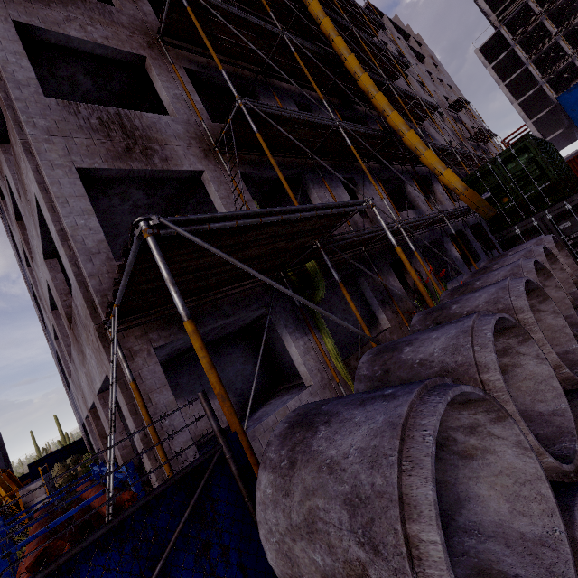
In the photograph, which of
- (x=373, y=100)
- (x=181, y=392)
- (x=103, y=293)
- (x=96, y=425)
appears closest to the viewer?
(x=103, y=293)

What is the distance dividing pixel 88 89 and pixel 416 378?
466 inches

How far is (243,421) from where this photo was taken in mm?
12273

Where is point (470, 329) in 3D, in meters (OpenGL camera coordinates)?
(1.38, -0.30, -2.19)

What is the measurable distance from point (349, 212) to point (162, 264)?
157 inches

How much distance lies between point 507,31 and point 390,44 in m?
35.7

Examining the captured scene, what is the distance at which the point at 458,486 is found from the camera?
1959mm

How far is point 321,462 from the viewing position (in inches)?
61.2

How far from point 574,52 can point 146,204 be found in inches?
2546

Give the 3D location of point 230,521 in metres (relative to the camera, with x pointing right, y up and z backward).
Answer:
(-0.41, -1.62, -2.02)

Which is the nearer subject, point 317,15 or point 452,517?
point 452,517

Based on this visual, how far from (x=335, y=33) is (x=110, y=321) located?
44.3 ft

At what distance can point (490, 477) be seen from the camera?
182cm

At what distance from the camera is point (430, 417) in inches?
51.4

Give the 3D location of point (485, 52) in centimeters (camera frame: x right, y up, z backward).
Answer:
(3564, 4285, -5244)

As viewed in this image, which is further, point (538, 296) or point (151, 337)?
point (151, 337)

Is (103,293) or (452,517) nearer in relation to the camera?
(452,517)

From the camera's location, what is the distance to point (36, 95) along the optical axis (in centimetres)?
598

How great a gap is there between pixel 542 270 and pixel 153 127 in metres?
8.73

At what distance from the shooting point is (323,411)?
1921mm

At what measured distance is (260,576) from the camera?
1.98 meters

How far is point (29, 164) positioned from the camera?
5492 millimetres

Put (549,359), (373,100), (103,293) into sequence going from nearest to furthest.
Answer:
1. (549,359)
2. (103,293)
3. (373,100)
